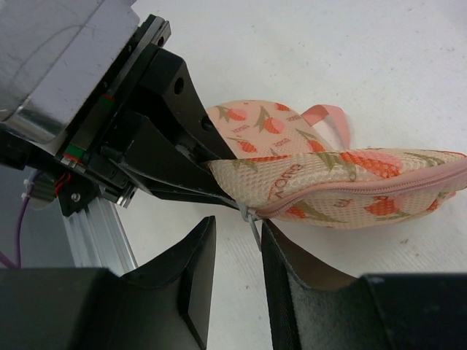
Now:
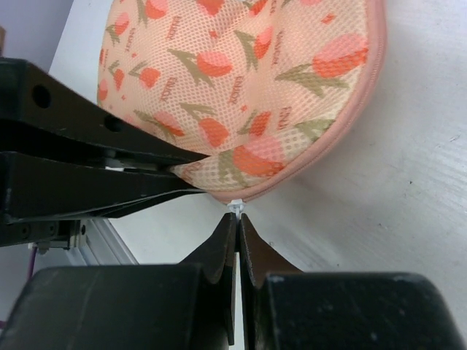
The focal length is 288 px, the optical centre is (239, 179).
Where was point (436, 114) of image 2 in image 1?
[375, 256]
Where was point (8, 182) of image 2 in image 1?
moved
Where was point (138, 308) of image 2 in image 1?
on the gripper
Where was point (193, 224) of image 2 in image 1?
hidden
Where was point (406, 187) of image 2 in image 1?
hidden
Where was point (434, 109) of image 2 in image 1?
[375, 252]
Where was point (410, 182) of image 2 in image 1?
hidden
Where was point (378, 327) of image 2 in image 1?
on the gripper
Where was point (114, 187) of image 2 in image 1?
moved
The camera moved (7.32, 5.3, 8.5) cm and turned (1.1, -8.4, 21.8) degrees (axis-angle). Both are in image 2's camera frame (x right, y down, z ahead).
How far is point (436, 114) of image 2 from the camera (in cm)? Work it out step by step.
In image 1: (375, 256)
Lens distortion: small
Without the rotation = (375, 256) rotated by (-1.1, 8.4, -21.8) degrees = (453, 199)
Shift in y = 199 - 114 = 85 px
Pixels from centre = 199 - 179 = 20 px
Depth = (focal length * move down - pixels from centre * move ahead) / shift = (288 * 5.3 - 20 * 8.5) / 85 = (1526.4 - 170) / 85 = 1356.4 / 85 = 16.0 cm
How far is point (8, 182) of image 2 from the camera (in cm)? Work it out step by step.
In image 1: it moved, so can't triangulate
Estimated depth ≈ 8.4 cm
